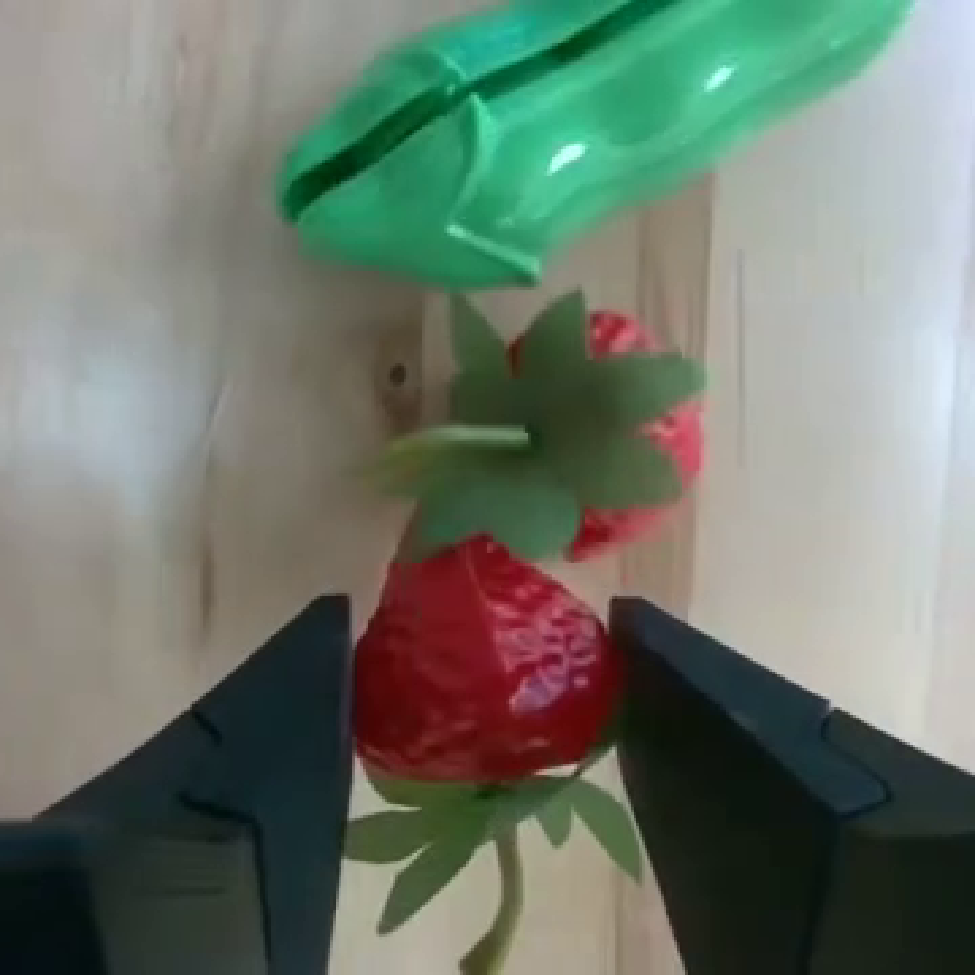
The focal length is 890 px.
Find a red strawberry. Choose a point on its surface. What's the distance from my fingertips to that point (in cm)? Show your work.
Where the fingertips would meet: pixel (505, 632), depth ~ 10.9 cm
Red strawberry: pixel (486, 654), depth ~ 9.2 cm
Forward = object depth - fingertip depth = 9.2 - 10.9 = -1.7 cm
Right of the fingertips ~ -0.4 cm
Down from the fingertips ~ -0.1 cm
Distance = sqrt(forward**2 + right**2 + down**2) = sqrt((-1.7)**2 + (-0.4)**2 + (-0.1)**2) = 1.7 cm
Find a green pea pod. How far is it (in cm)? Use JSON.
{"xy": [551, 106], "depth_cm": 10.6}
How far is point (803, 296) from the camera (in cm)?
14.2
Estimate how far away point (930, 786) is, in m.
0.063
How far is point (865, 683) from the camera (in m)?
0.151
